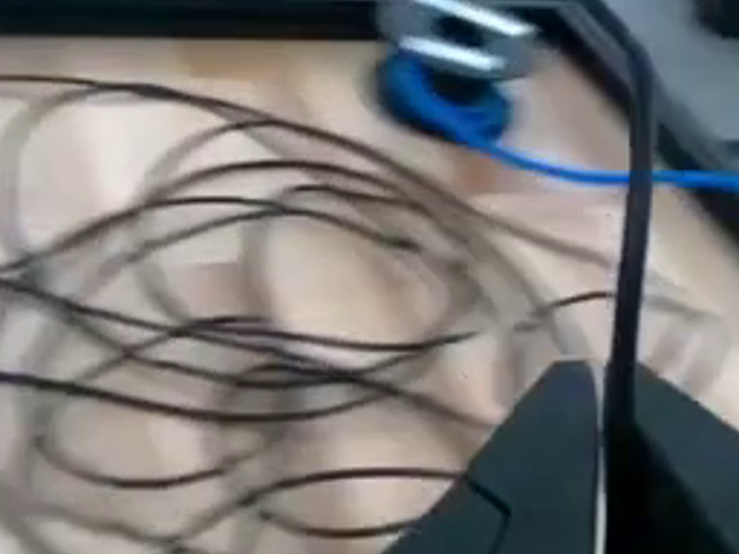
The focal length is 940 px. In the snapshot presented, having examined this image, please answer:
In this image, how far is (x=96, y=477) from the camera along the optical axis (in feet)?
0.791

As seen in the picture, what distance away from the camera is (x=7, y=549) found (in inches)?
8.85

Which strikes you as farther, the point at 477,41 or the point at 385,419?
the point at 477,41

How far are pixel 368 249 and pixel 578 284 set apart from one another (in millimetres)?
76

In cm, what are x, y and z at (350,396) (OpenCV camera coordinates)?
(-0.4, 3.4, 27.1)

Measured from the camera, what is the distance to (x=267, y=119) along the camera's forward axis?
36.6 cm

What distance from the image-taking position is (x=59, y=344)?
269 mm

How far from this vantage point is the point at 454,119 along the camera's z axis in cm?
35.8

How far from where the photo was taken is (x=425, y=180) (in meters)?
0.352

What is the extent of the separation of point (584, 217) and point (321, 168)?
0.336 ft

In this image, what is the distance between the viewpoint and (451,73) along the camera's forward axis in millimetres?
367

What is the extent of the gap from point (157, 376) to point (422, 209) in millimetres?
118

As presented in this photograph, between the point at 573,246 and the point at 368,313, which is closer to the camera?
the point at 368,313

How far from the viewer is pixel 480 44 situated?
0.384 m

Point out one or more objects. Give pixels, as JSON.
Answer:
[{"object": "cord", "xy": [630, 266]}]

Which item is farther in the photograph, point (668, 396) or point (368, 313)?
point (368, 313)

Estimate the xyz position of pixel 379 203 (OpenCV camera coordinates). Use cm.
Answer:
(0.5, -2.7, 34.0)

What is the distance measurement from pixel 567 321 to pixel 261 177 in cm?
12.0
